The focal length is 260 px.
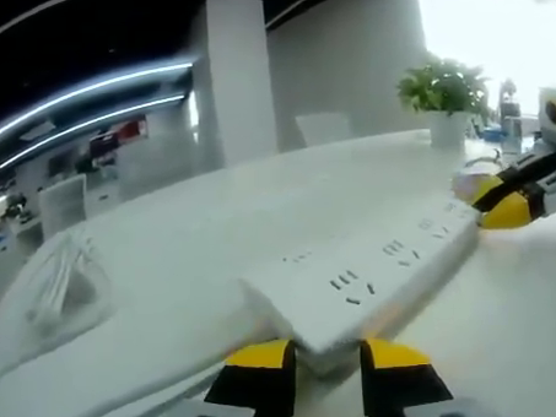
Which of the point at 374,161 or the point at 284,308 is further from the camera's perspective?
the point at 374,161

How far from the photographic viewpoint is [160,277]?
245 millimetres

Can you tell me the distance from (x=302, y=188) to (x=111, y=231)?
0.410m

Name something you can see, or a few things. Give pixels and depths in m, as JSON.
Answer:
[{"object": "long white power strip", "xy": [367, 269], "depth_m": 0.138}, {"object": "potted plant", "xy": [447, 91], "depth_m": 0.647}]

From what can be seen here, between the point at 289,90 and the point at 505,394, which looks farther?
the point at 289,90

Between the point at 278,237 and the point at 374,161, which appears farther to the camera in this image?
the point at 374,161

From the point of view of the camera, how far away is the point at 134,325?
0.174m

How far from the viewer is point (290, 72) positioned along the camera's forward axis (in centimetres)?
313.8

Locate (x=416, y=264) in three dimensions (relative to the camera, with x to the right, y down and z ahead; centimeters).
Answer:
(8.2, 3.3, 13.6)

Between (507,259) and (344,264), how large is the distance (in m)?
0.147

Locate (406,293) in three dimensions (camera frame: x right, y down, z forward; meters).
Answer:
(0.071, 0.048, 0.126)

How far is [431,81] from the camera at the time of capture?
704 mm

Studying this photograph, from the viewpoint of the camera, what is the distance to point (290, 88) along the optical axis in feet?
10.609

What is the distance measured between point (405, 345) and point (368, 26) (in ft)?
9.309

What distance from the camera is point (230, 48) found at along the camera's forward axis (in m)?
2.329

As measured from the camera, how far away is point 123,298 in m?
0.216

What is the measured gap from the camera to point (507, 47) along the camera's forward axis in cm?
111.2

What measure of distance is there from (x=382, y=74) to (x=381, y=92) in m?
0.195
